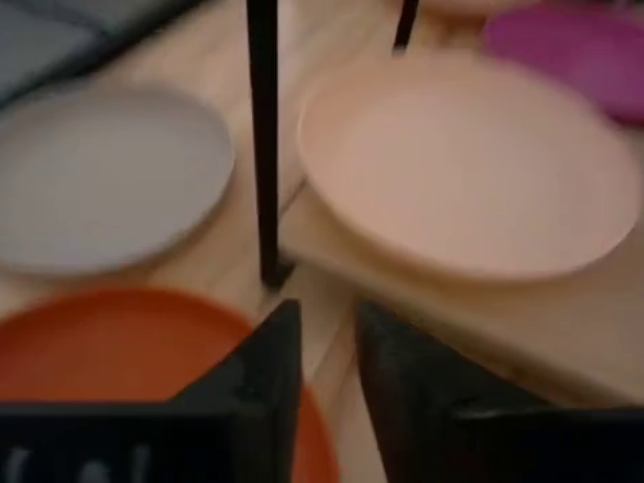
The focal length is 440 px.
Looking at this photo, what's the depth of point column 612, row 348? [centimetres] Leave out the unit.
20.6
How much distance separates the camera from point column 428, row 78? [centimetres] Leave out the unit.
31.2
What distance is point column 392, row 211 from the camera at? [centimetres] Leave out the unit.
22.8
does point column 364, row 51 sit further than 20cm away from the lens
Yes.
